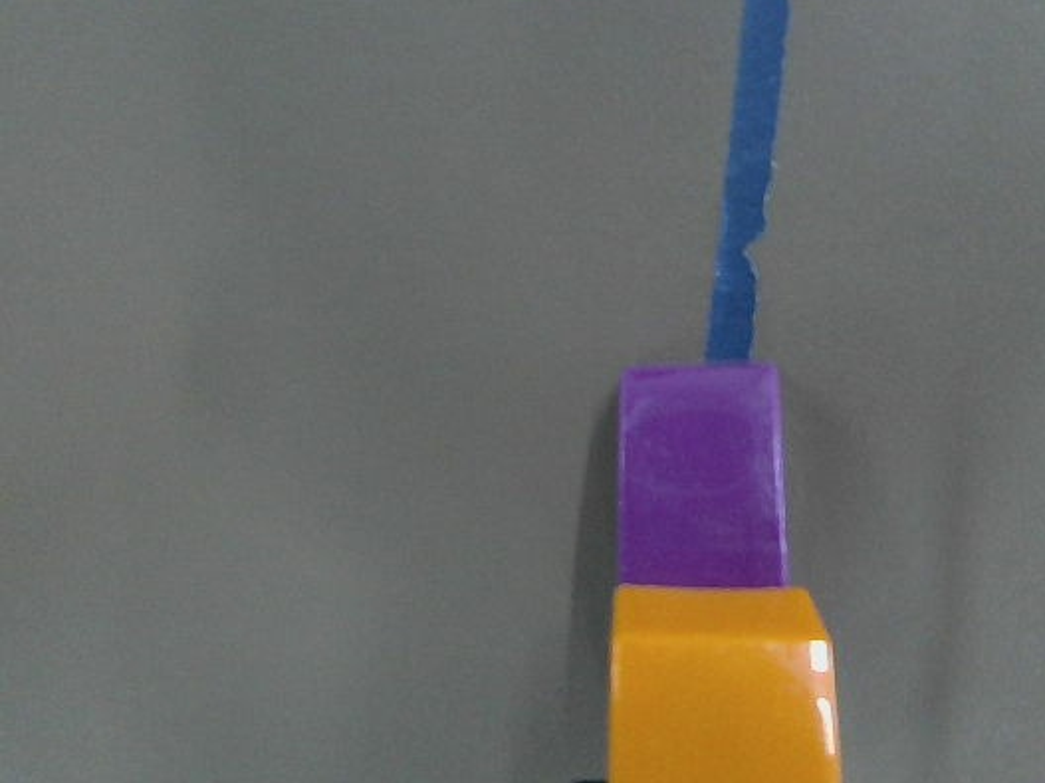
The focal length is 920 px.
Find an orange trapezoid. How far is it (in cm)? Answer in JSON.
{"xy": [718, 702], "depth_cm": 12.7}
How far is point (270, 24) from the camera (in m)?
0.204
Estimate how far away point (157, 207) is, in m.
0.208
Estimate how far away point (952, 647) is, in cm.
19.6
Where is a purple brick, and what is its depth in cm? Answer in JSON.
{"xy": [698, 472], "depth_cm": 17.0}
